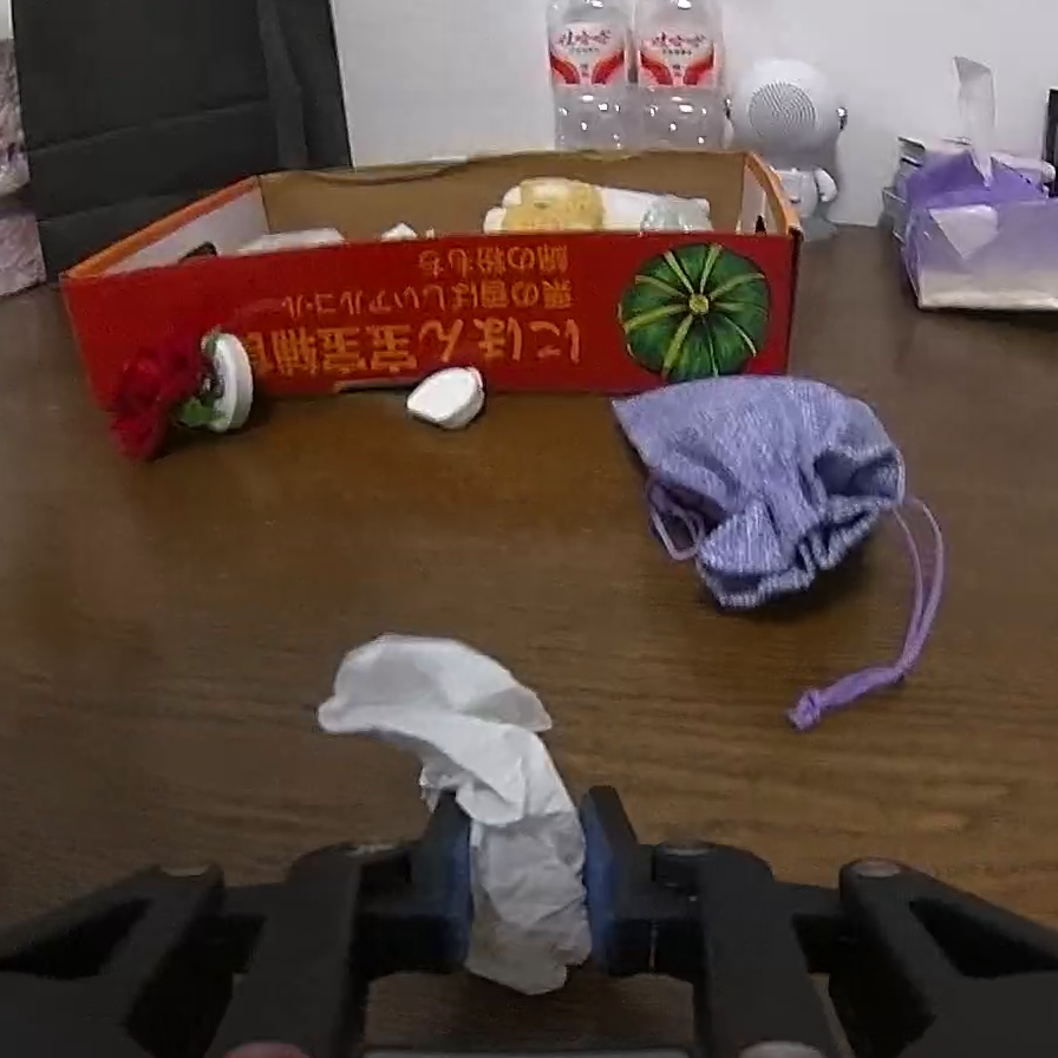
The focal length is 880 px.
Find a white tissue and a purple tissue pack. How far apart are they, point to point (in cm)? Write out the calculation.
White tissue: at (438, 699), depth ≈ 13.3 cm
Purple tissue pack: at (983, 241), depth ≈ 39.2 cm
Offset across the image ≈ 32.6 cm
Depth offset = 39.2 − 13.3 = 25.9 cm
Total distance = √(offset across the image² + depth offset²) = √(32.6² + 25.9²) = 41.6 cm
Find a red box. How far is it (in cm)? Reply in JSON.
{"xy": [542, 311], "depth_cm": 33.0}
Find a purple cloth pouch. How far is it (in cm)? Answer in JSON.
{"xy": [772, 476], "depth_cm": 21.8}
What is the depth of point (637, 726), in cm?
20.4
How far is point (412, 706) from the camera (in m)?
0.134
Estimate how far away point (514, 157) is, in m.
0.494
